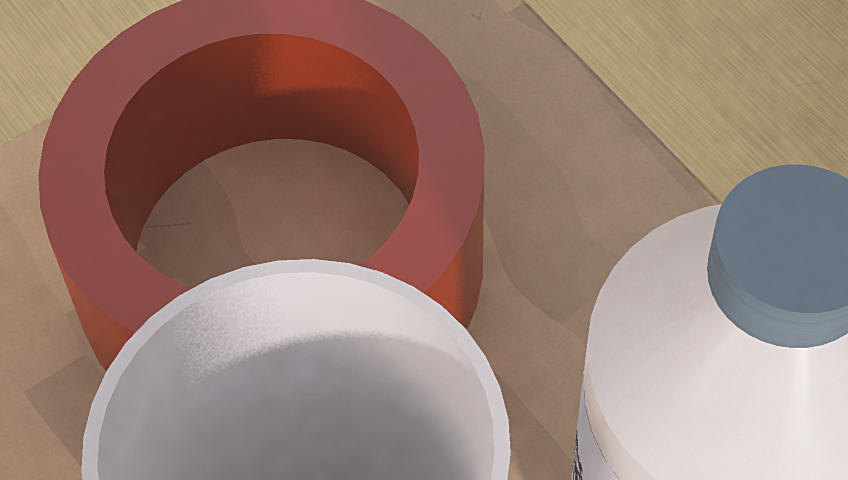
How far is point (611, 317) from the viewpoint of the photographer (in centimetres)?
36.6

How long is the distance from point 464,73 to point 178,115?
8.4 centimetres

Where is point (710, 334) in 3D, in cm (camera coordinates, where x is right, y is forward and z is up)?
(5.2, 34.3, -1.7)

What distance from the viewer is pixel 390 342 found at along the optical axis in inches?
15.39

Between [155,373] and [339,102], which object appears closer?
[155,373]

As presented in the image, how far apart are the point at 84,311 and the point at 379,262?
7.3 cm

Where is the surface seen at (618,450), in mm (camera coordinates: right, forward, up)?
(37, 362, -40)

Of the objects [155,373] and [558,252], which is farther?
[558,252]

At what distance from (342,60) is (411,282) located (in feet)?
0.228

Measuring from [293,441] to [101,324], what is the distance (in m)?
0.056

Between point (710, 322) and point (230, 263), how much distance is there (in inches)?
7.35

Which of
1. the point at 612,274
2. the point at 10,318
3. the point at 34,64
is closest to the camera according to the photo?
the point at 612,274

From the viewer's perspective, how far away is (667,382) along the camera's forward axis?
35.0cm

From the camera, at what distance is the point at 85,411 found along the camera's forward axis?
1.566 feet

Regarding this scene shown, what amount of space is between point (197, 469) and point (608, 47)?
0.923m

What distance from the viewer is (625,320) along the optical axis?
362 millimetres

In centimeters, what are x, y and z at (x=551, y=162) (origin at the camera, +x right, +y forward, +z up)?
(3.4, 51.2, 2.1)

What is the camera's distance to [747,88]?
128.1 centimetres

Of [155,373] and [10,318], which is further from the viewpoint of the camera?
[10,318]

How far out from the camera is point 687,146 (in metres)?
1.259

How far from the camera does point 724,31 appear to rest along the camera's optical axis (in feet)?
4.284

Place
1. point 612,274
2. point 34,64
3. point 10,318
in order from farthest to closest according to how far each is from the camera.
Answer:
point 34,64 → point 10,318 → point 612,274

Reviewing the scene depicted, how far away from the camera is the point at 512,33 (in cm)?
53.4
